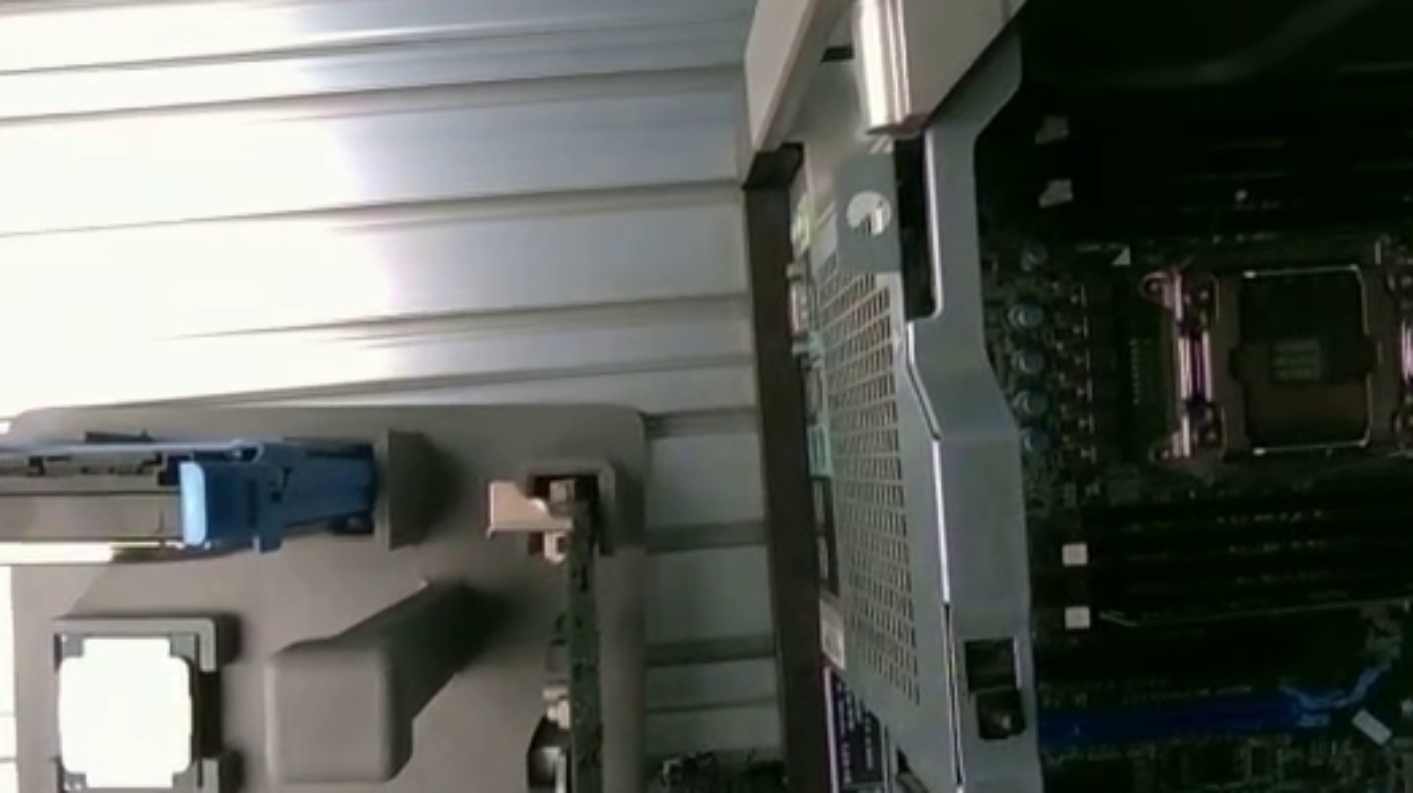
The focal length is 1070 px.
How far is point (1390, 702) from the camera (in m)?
0.36
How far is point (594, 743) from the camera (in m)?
0.33
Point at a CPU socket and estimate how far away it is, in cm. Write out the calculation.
Pixel: (1295, 343)
Edges: (1282, 245), (1298, 453)
Apparent span = √((1298 − 1282)² + (453 − 245)²) = 209 px
True span ≈ 6.9 cm
Distance from the camera = focal length × true span / apparent span = 1070 × 6.9 / 209 = 35.3 cm
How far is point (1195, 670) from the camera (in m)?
0.35
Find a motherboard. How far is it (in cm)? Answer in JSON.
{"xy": [1257, 292], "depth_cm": 34.9}
